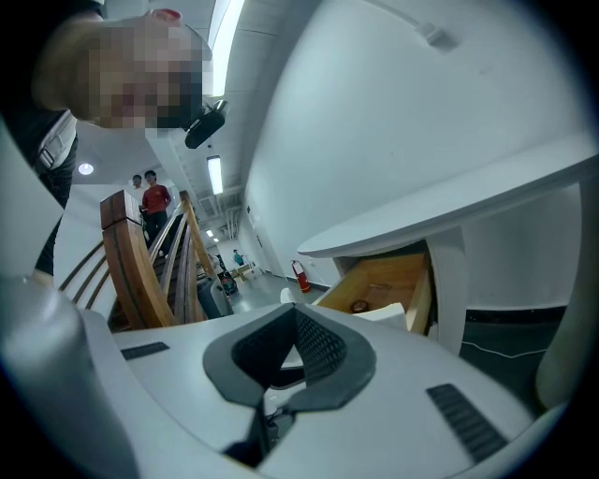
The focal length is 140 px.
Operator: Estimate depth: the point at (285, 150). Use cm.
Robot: 124 centimetres
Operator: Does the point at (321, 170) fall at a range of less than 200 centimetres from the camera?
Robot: Yes
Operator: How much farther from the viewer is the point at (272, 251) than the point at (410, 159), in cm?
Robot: 235 centimetres
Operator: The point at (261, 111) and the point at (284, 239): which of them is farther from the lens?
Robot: The point at (284, 239)
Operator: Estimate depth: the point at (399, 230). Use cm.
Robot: 15 centimetres
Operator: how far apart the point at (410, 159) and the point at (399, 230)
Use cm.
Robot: 62 centimetres
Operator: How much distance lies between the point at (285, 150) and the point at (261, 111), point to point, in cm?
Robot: 70 centimetres
